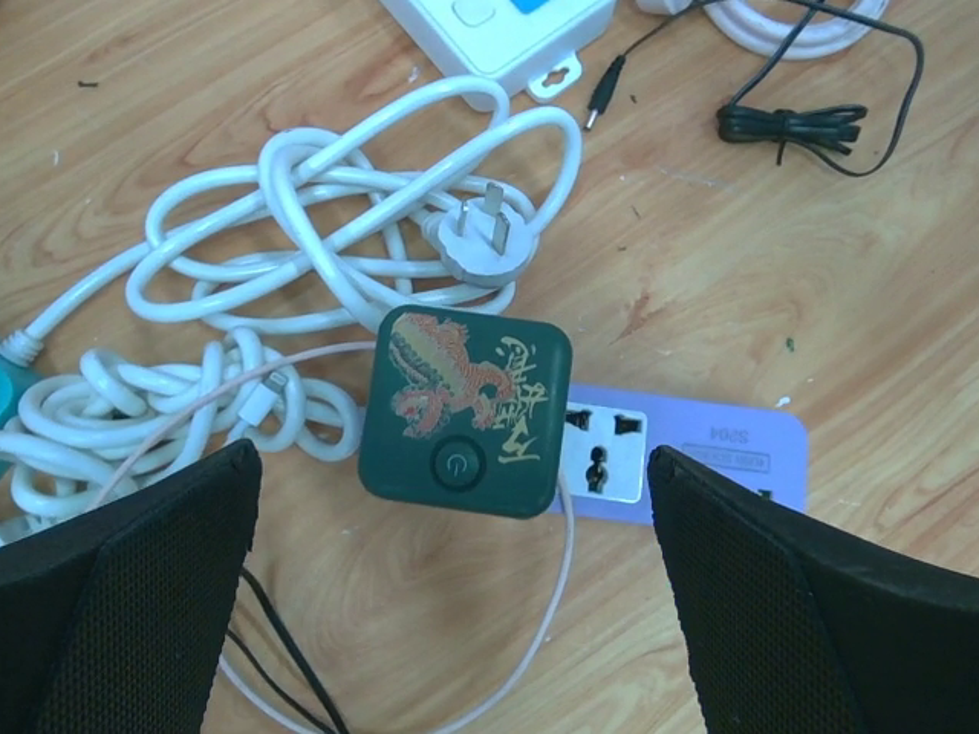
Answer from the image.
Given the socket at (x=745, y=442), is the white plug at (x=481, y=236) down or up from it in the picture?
Up.

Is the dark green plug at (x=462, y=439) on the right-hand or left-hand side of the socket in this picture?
Left.

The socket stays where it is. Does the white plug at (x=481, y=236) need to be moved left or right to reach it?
Right.

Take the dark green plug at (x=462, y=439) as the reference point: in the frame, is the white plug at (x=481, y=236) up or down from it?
Up.

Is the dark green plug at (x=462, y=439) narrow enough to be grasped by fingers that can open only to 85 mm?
Yes.

